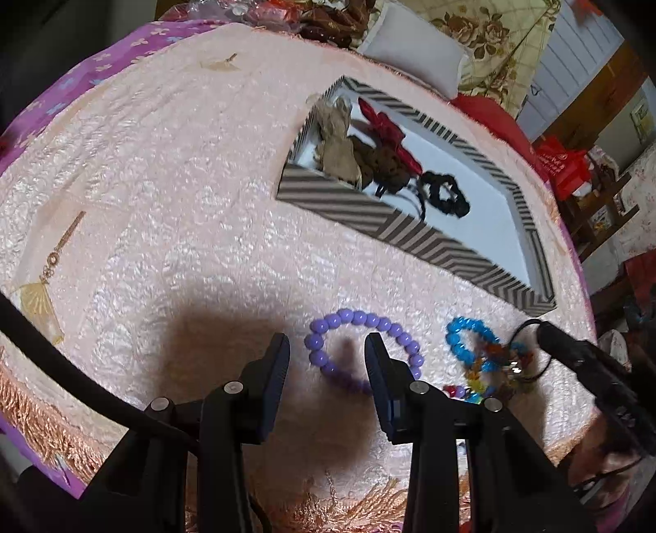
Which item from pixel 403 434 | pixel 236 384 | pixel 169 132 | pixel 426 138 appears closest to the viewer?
pixel 403 434

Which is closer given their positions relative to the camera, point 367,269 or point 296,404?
point 296,404

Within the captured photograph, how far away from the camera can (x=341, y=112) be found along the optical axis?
19.4 centimetres

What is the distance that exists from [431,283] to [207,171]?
0.646ft

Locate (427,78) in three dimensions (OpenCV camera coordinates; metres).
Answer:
(0.347, -0.691, 0.630)

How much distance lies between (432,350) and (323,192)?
13.5 cm

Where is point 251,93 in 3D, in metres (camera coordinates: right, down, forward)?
(-0.091, -0.216, 0.231)

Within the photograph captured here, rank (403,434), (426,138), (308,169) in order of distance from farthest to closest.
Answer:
1. (426,138)
2. (308,169)
3. (403,434)

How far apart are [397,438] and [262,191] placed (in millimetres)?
171

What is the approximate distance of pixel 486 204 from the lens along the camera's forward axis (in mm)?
293

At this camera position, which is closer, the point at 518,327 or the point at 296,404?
the point at 296,404

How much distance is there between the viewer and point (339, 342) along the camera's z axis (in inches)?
5.73

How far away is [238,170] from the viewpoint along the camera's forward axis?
0.174 metres

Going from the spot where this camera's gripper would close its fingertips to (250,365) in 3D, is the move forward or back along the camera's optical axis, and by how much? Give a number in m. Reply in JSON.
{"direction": "back", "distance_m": 0.035}

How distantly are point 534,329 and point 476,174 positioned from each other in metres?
0.246

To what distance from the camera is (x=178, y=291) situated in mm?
125

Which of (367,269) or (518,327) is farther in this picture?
(518,327)

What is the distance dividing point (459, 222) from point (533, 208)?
38.5 centimetres

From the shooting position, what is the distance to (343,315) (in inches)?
5.92

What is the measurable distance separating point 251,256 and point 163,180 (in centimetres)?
9.5

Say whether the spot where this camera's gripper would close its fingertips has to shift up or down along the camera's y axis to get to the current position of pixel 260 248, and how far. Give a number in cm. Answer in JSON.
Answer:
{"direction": "up", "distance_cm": 5.2}

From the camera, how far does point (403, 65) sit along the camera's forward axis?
0.611 meters

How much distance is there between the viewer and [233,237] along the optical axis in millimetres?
150

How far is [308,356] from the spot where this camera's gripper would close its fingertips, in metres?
0.016

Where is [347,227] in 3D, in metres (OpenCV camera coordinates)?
(0.015, -0.036, 0.186)

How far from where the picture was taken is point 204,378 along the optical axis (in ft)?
0.364

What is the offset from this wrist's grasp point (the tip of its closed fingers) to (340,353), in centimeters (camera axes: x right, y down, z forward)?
(0.7, 1.1, 1.2)
